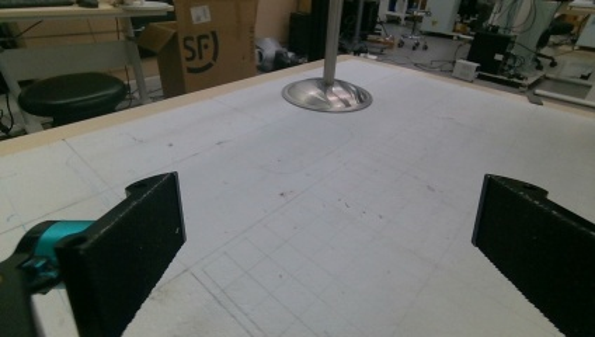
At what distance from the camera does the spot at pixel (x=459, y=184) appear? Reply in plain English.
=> Roughly 31.2cm.
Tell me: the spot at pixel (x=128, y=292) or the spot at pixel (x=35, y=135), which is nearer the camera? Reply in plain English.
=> Closer: the spot at pixel (x=128, y=292)
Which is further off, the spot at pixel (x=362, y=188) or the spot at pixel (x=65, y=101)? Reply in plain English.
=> It's the spot at pixel (x=65, y=101).
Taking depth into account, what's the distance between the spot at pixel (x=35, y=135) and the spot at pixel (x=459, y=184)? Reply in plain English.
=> My estimate is 48.0cm.
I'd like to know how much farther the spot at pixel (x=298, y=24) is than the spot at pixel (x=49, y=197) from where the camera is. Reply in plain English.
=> By about 276.0cm.
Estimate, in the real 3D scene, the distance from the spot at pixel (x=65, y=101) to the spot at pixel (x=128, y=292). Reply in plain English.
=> Roughly 115.4cm in a straight line.
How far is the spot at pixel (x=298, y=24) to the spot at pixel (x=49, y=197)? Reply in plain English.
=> Approximately 312.9cm.
